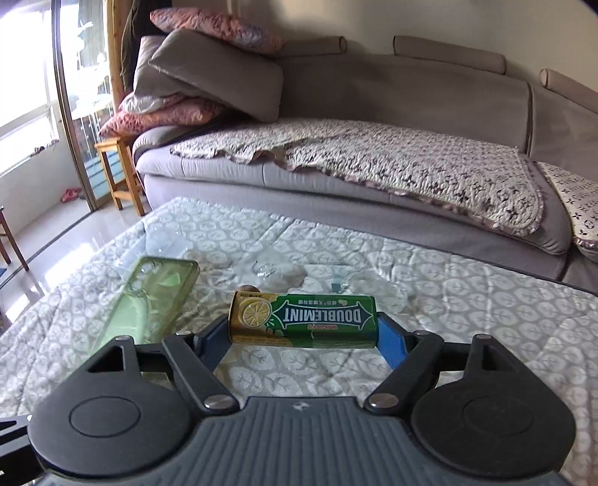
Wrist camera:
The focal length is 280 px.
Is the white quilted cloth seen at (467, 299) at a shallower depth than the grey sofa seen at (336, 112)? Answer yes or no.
Yes.

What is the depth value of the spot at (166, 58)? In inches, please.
26.1

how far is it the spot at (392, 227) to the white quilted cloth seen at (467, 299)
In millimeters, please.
399

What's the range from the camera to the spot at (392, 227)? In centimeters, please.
57.4

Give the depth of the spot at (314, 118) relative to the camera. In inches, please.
41.0

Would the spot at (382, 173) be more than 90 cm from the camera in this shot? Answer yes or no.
No.

